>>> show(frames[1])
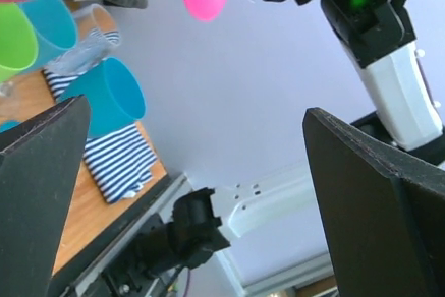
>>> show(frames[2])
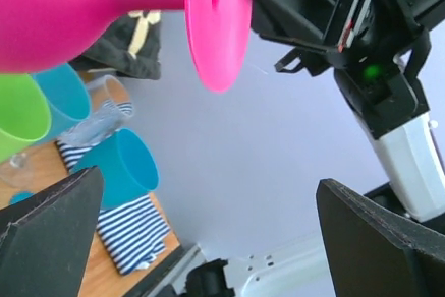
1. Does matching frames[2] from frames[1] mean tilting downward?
No.
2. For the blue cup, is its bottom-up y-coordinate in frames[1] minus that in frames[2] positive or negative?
Positive.
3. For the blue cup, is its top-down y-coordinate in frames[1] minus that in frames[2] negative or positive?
Negative.
